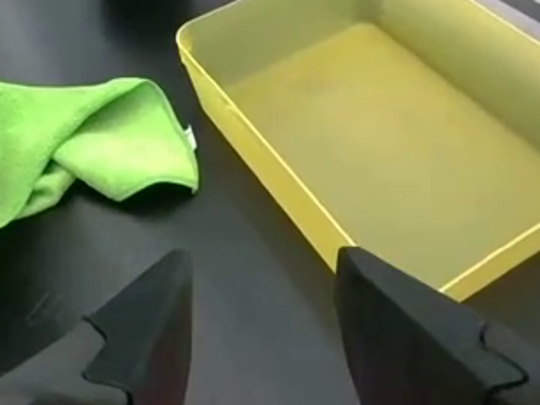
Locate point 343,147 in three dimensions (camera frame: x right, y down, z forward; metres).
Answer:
(0.052, -0.041, 0.420)

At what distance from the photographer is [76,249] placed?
0.376 metres

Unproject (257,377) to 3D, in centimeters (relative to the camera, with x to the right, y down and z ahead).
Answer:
(-0.8, 9.9, 32.7)

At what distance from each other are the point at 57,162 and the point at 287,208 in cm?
18.0

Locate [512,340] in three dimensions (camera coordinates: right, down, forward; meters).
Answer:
(0.029, 0.016, 0.072)

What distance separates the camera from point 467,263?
1.186ft

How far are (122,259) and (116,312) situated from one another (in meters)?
0.308

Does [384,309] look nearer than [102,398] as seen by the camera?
No

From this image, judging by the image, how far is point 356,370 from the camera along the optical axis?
3.79 inches

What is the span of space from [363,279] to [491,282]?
29.9cm

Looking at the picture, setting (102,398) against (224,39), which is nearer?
(102,398)

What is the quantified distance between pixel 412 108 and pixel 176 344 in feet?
1.272

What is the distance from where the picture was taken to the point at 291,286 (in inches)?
14.12

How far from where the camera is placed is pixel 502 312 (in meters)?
0.352

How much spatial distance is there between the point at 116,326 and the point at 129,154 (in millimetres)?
349

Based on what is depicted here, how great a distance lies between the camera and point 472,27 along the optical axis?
0.408m

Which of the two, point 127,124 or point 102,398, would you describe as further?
point 127,124

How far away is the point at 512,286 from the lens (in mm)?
361

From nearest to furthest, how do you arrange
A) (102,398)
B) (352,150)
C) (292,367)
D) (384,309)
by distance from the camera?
(102,398), (384,309), (292,367), (352,150)

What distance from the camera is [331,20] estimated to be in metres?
0.482

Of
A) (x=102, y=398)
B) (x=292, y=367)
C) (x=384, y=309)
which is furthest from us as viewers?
(x=292, y=367)

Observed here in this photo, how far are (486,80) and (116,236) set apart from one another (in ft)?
0.933

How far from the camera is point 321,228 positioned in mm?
335
